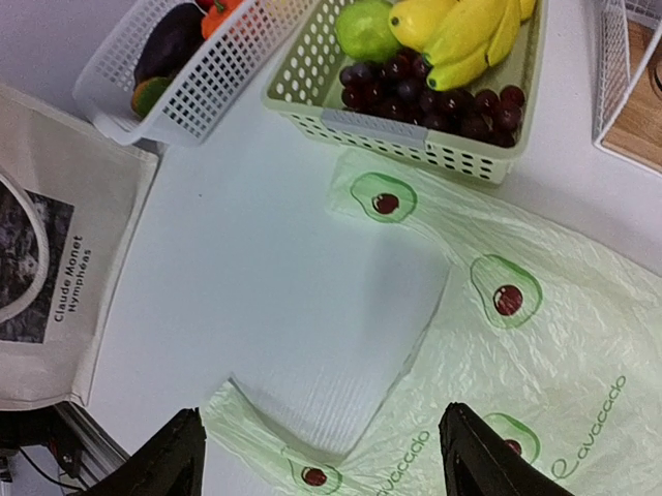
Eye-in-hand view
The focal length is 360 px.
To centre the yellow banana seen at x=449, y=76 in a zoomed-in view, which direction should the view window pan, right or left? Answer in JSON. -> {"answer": "right"}
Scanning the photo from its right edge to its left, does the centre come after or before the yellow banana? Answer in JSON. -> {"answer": "after"}
